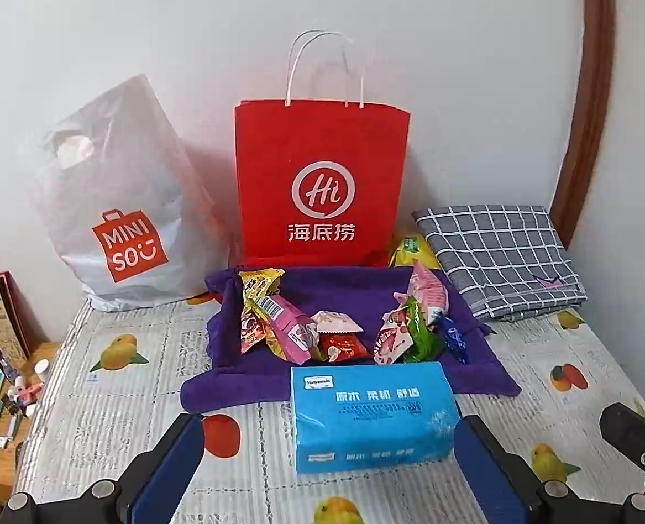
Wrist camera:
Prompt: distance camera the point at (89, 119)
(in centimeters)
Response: About 28.0 cm.

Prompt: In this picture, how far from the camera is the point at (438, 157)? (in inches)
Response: About 22.3 in.

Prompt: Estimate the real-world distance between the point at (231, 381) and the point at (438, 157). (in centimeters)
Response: About 49.6 cm.

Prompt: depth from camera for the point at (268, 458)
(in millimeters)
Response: About 279 mm.

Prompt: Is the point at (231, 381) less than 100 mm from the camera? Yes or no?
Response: No.

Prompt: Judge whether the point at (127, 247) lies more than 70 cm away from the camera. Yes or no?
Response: No.

